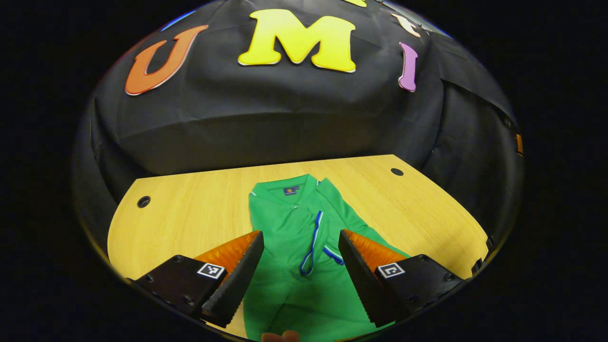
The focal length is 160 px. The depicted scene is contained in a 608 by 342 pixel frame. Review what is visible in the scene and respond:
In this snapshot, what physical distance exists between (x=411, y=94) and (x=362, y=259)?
27.81 inches

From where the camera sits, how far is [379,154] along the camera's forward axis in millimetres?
589

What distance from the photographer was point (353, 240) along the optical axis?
0.119 meters

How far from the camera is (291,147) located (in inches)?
17.72

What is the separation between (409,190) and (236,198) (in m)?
0.466

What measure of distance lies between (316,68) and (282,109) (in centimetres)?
16.5

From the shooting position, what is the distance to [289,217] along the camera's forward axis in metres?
0.260

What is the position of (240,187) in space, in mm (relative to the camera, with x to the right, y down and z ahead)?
(-155, 38, 351)

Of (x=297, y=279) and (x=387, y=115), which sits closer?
(x=297, y=279)

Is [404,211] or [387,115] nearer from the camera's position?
[404,211]

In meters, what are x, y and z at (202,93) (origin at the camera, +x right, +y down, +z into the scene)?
(-0.259, -0.233, 0.273)

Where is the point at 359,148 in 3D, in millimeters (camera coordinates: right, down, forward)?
(213, -106, 536)

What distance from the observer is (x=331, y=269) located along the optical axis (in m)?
0.172

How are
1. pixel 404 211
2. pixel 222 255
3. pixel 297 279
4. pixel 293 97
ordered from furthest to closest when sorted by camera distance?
pixel 293 97 > pixel 404 211 > pixel 297 279 > pixel 222 255

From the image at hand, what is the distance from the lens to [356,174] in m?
0.438

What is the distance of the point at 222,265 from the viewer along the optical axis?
7.4 cm

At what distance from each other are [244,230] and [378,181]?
0.381 metres

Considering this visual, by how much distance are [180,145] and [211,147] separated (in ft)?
0.344

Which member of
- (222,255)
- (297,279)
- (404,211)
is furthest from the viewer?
(404,211)

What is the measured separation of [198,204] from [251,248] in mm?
260

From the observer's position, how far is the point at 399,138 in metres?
0.567

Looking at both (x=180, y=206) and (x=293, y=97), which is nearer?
(x=180, y=206)

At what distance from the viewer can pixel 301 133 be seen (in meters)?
0.431
